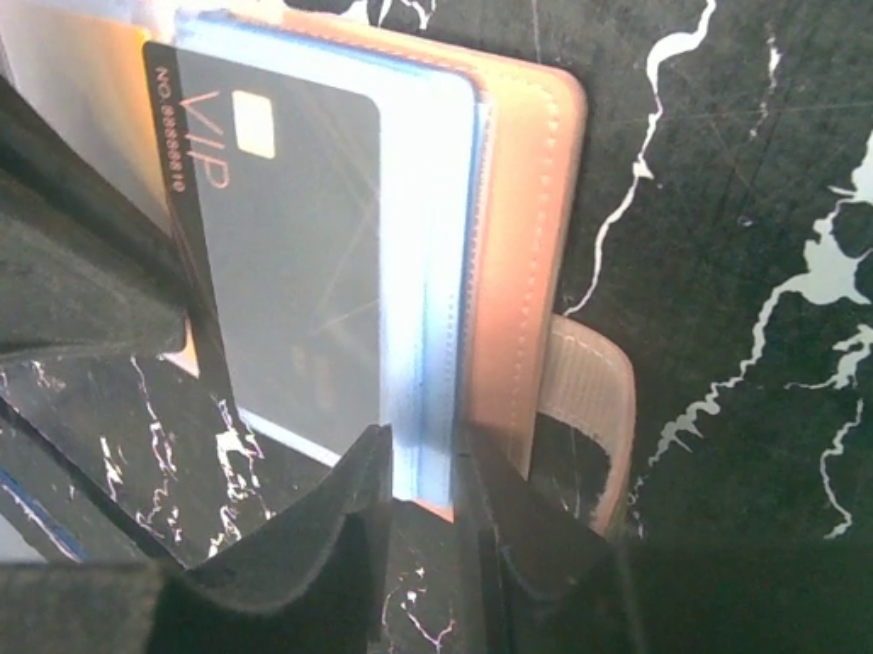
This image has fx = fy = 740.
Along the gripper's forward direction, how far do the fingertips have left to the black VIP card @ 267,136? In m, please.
The black VIP card @ 267,136: 0.038 metres.

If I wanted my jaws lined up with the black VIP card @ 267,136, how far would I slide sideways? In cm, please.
Close to 2.8 centimetres left.

